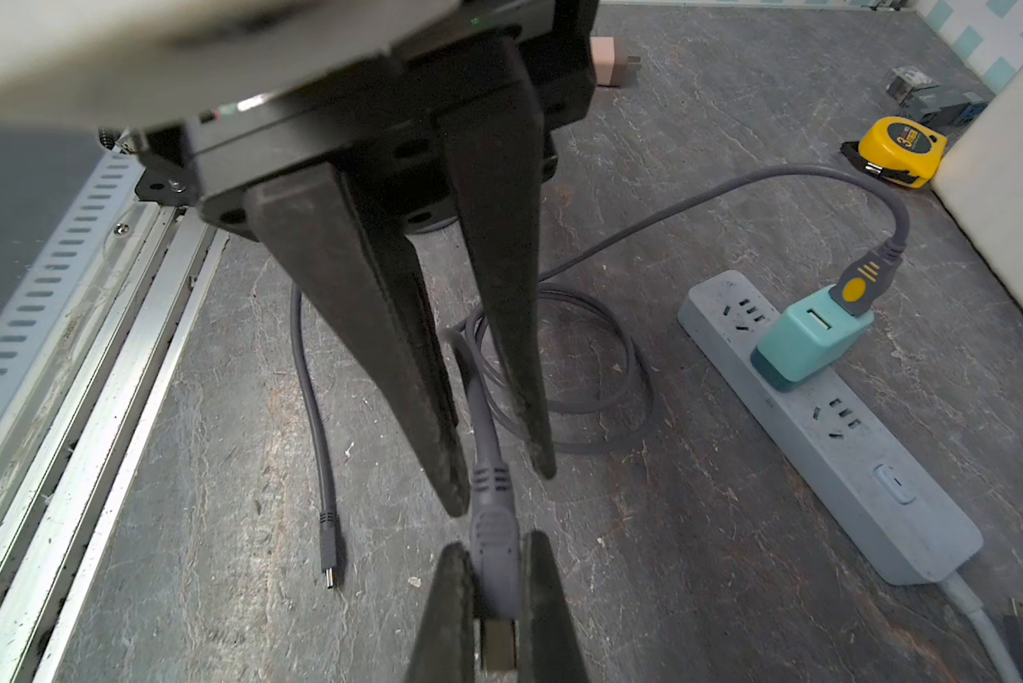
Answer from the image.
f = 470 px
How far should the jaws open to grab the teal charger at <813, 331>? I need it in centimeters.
3.3 cm
